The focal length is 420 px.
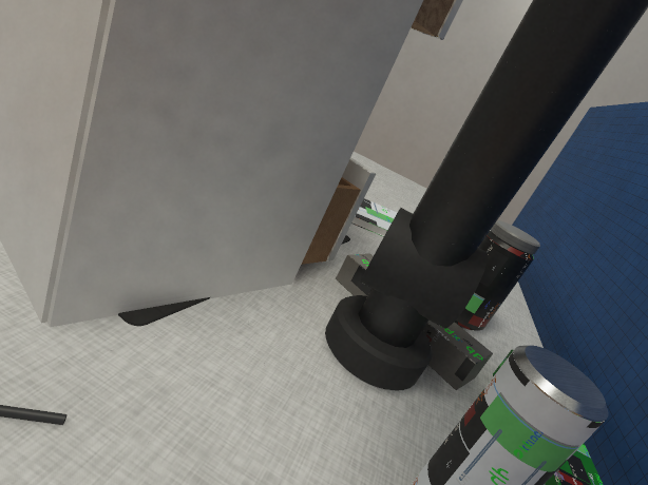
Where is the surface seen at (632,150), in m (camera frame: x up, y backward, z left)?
(0.173, -0.779, -0.579)

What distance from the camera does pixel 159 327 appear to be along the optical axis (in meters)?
0.323

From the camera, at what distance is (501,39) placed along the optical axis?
2343mm

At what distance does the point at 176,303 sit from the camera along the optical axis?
0.353 meters

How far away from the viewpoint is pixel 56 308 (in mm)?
276

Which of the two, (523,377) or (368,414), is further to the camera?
(368,414)

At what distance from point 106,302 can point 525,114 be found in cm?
31.4

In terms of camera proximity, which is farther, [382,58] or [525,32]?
[382,58]

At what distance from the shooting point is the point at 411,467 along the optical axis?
30.6 centimetres

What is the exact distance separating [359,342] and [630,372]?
0.351 m

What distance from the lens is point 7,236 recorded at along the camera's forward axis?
32.1cm

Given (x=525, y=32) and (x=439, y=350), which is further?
(x=439, y=350)

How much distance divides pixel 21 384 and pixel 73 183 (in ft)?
0.391

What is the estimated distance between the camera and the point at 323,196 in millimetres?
412

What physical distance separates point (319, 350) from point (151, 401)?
0.516ft

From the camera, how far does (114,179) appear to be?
0.833 feet

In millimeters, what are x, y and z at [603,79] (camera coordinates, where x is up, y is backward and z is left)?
(868, -2212, -1487)
